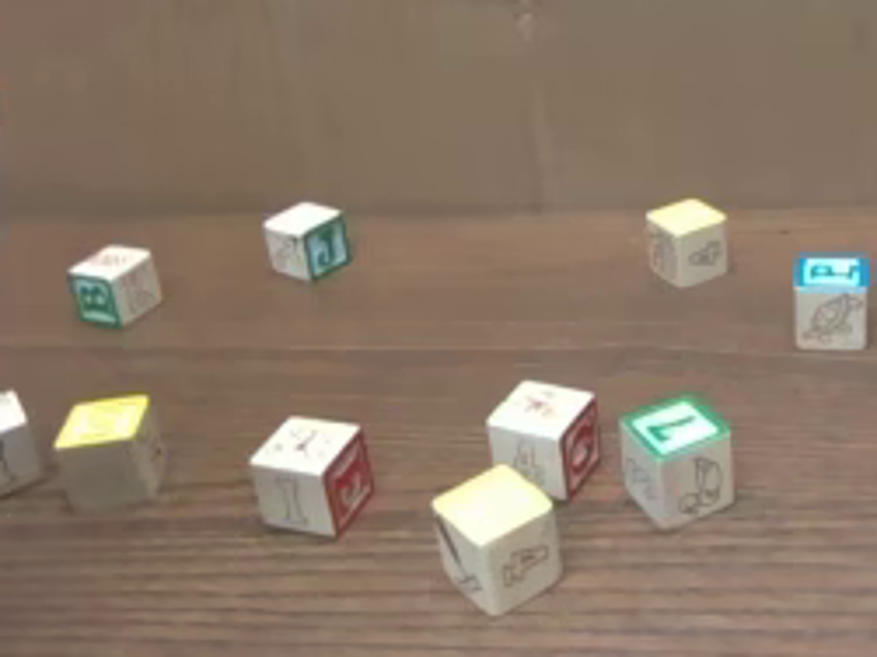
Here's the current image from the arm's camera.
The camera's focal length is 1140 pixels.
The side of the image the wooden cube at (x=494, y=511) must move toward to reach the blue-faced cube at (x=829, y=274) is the right.
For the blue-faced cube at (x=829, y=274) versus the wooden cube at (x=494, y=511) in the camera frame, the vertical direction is up.
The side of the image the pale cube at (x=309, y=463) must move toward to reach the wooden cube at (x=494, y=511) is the right.
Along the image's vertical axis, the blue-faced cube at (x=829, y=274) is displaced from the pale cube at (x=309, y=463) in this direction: up.
